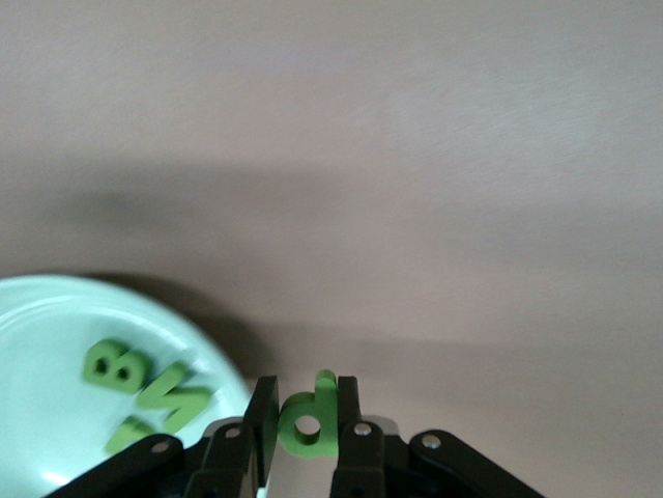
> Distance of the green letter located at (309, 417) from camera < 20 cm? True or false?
true
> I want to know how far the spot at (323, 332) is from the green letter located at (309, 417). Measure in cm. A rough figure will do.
7 cm
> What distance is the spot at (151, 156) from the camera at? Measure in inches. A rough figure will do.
8 in
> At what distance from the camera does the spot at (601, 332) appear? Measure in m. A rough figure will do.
0.22 m
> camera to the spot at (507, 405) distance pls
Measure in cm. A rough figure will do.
23 cm
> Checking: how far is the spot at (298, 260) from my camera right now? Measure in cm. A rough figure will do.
21 cm
